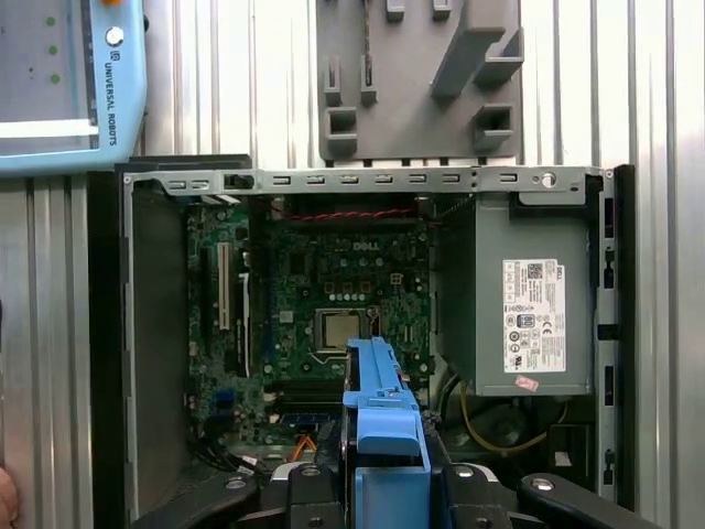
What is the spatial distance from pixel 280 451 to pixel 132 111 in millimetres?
360

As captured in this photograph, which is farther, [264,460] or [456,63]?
[264,460]

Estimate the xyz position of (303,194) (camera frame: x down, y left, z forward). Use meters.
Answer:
(-0.051, 0.032, 0.291)

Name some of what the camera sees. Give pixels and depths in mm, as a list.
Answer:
- teach pendant [66,89]: 422 mm
- motherboard [332,287]: 434 mm
- grey power-supply box [529,299]: 298 mm
- blue bracket [384,413]: 138 mm

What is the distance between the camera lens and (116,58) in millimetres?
411

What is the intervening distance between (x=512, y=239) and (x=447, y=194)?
2.12 inches

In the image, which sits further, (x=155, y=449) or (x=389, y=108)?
(x=389, y=108)

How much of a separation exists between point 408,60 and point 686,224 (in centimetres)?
33.7

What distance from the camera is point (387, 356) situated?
0.221 metres

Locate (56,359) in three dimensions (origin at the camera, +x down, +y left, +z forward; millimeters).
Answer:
(95, 314, 461)

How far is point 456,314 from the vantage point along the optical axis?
36.1cm

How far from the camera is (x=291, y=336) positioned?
44.0cm

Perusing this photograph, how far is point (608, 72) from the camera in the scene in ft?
1.478

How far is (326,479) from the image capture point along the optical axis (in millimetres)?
108

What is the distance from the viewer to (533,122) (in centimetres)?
45.1

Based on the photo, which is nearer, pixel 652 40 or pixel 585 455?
pixel 585 455

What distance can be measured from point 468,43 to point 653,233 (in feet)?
0.953

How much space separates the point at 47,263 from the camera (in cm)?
45.8
